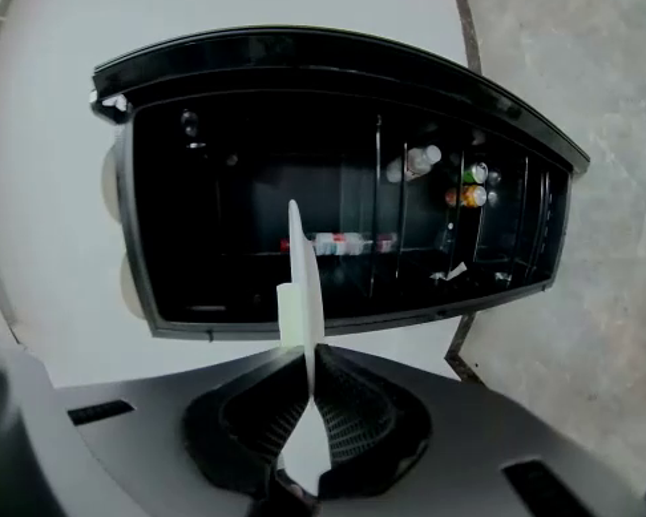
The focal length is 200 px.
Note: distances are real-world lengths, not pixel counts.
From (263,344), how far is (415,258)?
591 millimetres

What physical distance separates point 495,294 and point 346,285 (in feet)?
1.09

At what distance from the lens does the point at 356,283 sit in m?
0.42

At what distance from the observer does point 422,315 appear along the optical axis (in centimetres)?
33.6

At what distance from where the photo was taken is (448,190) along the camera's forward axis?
0.55m

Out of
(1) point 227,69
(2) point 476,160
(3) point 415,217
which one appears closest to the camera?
(1) point 227,69

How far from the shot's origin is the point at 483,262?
537mm

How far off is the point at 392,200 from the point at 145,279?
2.019 feet

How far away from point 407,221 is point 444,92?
43.3cm

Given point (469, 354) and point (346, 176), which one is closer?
point (346, 176)

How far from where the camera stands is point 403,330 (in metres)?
0.75

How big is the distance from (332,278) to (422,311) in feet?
0.64

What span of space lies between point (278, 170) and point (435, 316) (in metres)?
0.50

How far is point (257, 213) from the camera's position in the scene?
0.53 meters

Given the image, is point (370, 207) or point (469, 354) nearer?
point (370, 207)

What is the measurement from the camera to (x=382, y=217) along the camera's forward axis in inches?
22.97

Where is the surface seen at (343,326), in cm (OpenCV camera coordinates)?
(3.3, 10.7, 31.0)

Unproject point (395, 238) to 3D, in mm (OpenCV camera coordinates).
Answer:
(214, -57, 575)

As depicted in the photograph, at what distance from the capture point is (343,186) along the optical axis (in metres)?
0.54

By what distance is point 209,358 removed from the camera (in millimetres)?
674

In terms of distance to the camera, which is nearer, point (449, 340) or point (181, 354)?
point (181, 354)

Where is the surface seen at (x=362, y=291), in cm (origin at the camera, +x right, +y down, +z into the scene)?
(7.7, 6.5, 38.8)

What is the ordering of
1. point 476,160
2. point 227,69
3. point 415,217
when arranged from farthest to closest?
point 415,217 → point 476,160 → point 227,69
